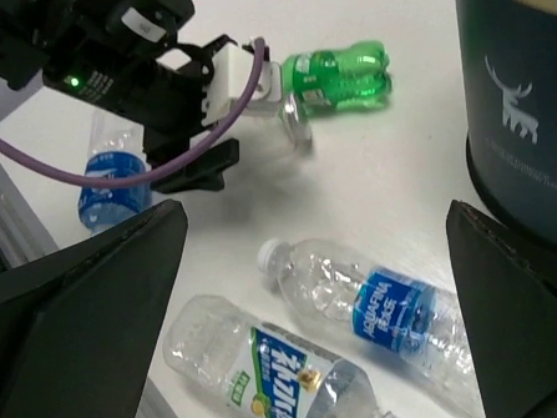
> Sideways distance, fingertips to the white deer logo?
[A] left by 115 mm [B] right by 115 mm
[B]
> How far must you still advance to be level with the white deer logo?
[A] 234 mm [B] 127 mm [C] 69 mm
[B]
